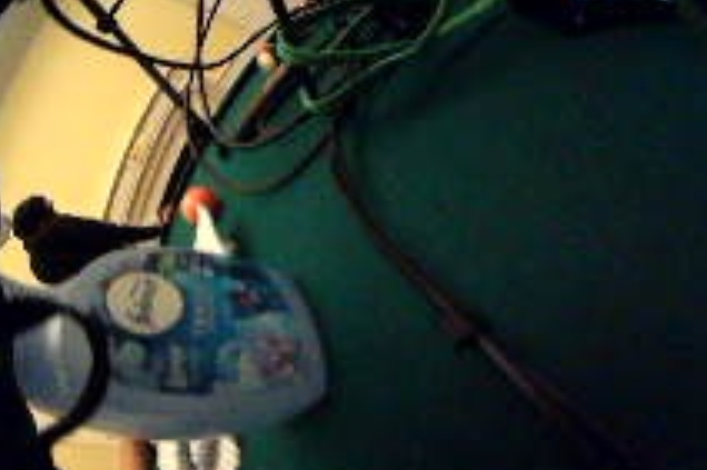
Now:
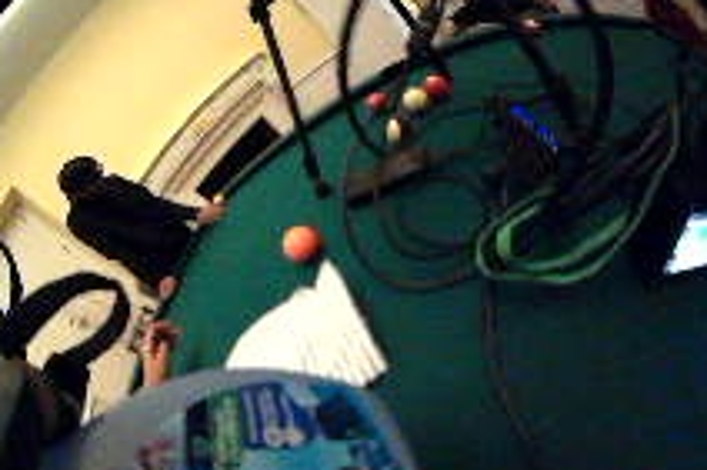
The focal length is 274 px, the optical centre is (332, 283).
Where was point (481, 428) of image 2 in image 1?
[354, 310]
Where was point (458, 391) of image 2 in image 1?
[320, 268]
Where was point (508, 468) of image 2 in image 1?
[406, 370]
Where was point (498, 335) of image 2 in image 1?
[355, 174]
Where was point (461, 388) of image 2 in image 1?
[322, 262]
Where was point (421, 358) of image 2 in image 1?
[283, 246]
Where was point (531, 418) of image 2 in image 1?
[425, 269]
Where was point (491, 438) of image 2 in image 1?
[369, 322]
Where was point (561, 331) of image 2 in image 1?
[439, 127]
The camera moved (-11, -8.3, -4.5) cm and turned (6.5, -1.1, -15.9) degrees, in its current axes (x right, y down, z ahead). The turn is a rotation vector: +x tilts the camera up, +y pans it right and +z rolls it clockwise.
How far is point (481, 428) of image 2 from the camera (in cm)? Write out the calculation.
In image 1: (354, 310)
Lens distortion: too large to triangulate
Depth by eye ~ 17.3 cm
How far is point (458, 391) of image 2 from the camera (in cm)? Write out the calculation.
In image 1: (320, 268)
Lens distortion: too large to triangulate
Depth by eye ~ 20.3 cm
